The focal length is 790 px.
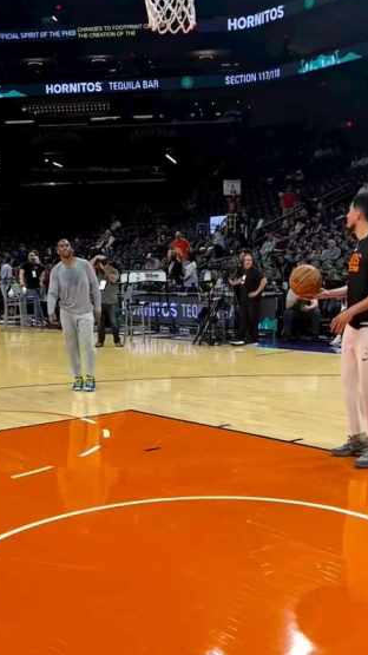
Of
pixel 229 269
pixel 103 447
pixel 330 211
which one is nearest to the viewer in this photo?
pixel 103 447

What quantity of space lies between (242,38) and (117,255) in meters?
9.56

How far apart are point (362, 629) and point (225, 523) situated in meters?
1.39

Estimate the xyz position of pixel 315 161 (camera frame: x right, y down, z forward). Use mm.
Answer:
(4598, -5779, 27856)

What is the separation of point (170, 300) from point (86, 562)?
13.2m

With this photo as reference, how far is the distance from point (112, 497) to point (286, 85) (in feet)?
89.5

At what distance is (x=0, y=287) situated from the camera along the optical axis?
2153cm

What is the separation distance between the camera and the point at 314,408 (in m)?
7.34

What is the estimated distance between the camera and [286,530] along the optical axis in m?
3.98

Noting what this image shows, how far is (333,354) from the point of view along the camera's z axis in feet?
39.6

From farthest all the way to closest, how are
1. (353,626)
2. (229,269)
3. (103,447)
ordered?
1. (229,269)
2. (103,447)
3. (353,626)

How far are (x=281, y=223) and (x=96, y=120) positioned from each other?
11.6m

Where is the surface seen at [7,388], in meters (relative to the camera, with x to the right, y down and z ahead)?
(-1.98, 0.70, 9.00)

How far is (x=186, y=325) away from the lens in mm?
16387

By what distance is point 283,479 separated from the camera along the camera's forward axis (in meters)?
4.90

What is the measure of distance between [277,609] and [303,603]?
0.12 m

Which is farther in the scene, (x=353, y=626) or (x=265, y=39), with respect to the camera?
(x=265, y=39)

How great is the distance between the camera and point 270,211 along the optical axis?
1026 inches

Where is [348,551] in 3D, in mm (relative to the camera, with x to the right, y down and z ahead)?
(771, 1051, 3617)

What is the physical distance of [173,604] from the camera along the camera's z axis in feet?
10.2

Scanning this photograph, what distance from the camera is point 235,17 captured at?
2825 cm

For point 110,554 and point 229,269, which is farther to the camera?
point 229,269

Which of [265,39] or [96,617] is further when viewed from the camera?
[265,39]
